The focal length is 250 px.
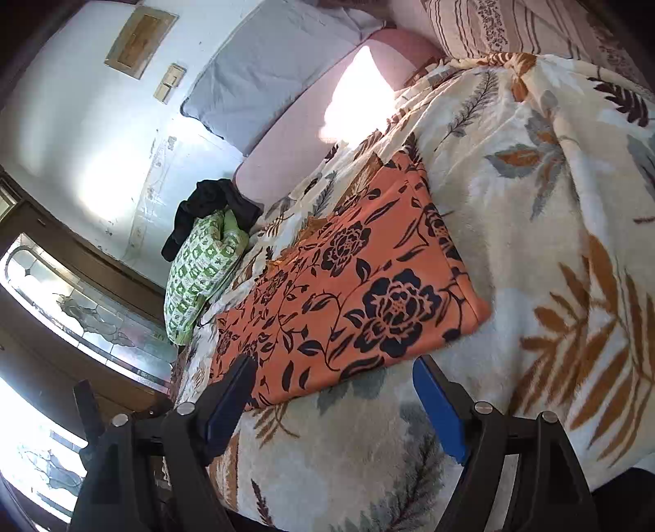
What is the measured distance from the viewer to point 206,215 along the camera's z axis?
77.6 centimetres

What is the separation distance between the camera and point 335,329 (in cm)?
23.3

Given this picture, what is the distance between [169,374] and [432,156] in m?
1.444

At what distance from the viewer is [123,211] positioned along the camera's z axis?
971mm

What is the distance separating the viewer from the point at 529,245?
0.449 feet

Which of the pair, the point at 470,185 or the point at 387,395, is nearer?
the point at 387,395

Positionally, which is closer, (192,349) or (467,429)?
(467,429)

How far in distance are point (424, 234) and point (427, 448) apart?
0.532 feet

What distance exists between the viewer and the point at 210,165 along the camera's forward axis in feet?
2.893

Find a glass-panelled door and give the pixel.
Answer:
(94, 319)

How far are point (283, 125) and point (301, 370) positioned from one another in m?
0.677

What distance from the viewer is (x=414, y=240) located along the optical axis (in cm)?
19.9

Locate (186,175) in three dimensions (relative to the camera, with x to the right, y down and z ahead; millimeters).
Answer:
(-647, -500, 896)

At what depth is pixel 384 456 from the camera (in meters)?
0.150

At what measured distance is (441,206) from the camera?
0.235 m

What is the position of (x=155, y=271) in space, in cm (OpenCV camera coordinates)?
(-108.5, -10.4, 126.2)

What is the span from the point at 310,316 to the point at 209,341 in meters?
0.526

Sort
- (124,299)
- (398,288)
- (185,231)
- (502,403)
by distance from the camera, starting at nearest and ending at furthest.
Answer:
(502,403), (398,288), (185,231), (124,299)
